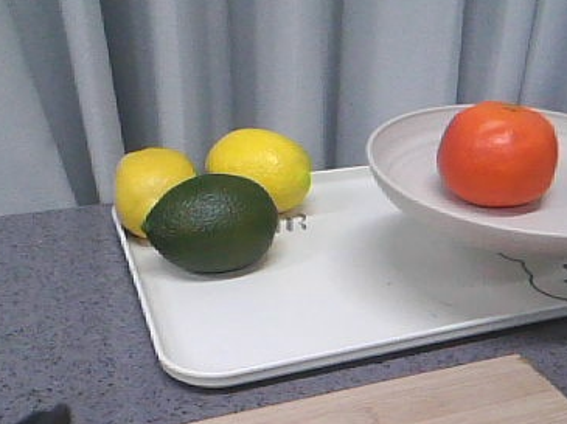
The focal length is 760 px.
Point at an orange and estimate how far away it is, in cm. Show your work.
Location: (499, 149)
Opposite edges: (439, 149), (556, 160)
Size in the image = sqrt((556 - 439)^2 + (160 - 149)^2) = 118 px
Actual size: about 6.9 cm
Distance from the camera = focal length * actual size / size in the image = 760 * 6.9 / 118 = 44.4 cm
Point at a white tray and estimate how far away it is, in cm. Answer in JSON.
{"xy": [356, 281], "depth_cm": 50.1}
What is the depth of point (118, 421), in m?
0.376
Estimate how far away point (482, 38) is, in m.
0.712
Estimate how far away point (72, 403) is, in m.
0.389
